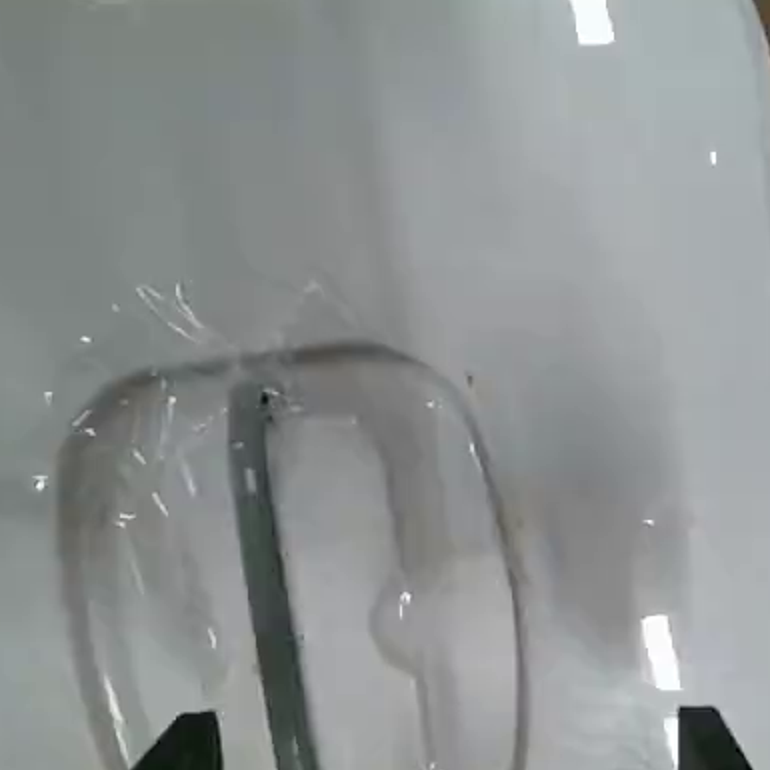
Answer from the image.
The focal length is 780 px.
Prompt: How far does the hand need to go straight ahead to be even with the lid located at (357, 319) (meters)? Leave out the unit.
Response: 0.033

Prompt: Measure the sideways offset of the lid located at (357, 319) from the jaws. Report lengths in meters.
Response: left: 0.024

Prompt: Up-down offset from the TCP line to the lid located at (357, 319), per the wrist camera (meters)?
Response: up: 0.080

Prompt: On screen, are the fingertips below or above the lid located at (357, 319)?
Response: below

